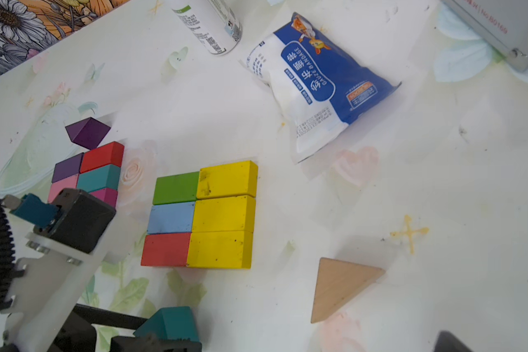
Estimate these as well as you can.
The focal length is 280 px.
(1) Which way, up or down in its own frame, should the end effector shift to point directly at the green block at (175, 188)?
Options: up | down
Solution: down
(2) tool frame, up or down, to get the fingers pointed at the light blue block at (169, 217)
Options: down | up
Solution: down
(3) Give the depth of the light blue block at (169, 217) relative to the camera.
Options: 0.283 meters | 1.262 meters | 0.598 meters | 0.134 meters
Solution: 0.283 meters
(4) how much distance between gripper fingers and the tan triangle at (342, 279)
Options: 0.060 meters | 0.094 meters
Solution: 0.094 meters
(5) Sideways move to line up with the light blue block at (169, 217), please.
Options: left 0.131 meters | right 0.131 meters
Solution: left 0.131 meters
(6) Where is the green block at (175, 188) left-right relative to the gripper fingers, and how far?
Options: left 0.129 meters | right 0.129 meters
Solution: left 0.129 meters
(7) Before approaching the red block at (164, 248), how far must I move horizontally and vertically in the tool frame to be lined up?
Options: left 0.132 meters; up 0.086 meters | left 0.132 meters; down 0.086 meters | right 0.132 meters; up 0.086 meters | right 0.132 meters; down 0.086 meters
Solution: left 0.132 meters; down 0.086 meters
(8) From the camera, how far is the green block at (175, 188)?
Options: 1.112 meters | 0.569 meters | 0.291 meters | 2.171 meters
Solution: 0.291 meters
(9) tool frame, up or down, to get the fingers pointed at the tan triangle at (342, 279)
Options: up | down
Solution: down
